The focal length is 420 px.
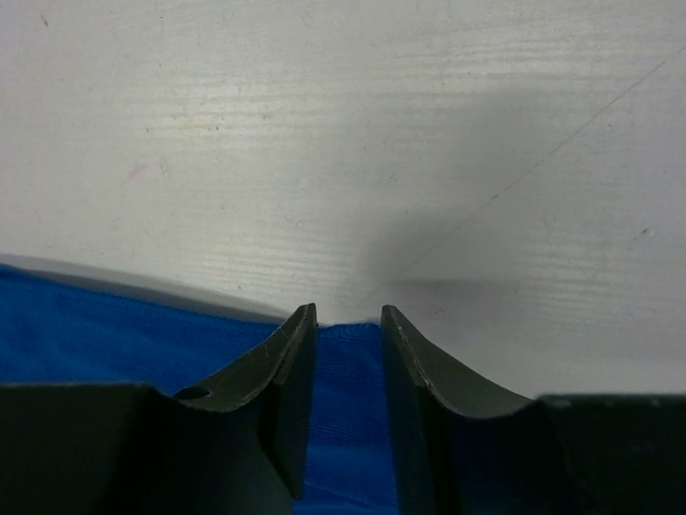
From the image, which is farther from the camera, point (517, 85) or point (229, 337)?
point (229, 337)

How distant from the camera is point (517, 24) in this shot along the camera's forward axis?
0.425ft

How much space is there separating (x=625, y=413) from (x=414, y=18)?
14.0 cm

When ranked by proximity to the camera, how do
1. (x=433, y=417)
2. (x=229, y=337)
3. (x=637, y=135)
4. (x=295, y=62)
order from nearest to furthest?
(x=433, y=417)
(x=637, y=135)
(x=295, y=62)
(x=229, y=337)

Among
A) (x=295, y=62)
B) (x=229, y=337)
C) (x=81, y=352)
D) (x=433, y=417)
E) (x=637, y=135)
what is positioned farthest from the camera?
(x=81, y=352)

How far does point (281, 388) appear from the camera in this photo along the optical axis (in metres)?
0.08

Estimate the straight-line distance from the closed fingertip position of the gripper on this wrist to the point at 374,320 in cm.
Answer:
2.9

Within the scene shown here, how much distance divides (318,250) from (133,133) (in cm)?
9.8

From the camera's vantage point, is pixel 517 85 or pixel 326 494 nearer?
pixel 517 85

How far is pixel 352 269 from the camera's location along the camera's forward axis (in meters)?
0.17

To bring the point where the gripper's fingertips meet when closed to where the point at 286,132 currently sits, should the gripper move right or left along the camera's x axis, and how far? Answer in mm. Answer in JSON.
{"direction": "left", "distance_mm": 24}

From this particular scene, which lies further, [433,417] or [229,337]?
[229,337]

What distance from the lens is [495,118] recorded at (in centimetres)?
13.9

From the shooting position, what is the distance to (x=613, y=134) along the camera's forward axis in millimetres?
131

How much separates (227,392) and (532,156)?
0.12 metres

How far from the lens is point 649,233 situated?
0.448ft

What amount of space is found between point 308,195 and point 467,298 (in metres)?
0.07

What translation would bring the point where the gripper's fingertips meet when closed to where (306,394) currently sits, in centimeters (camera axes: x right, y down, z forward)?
(-1.1, 1.9, -3.0)

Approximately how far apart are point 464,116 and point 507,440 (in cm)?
12.4

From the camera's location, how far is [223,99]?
0.17 metres

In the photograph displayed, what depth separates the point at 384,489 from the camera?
7.47 inches

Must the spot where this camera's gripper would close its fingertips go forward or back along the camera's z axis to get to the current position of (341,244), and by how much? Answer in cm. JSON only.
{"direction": "forward", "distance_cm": 2.1}

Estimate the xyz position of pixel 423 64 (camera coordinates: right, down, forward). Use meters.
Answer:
(0.024, -0.067, 0.141)

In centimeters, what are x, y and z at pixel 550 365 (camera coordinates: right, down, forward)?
(7.6, 3.8, 16.0)

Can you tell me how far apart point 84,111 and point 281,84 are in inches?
3.88

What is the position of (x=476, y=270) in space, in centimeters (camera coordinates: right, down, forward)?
(4.6, 0.2, 15.7)

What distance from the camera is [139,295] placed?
0.692 feet
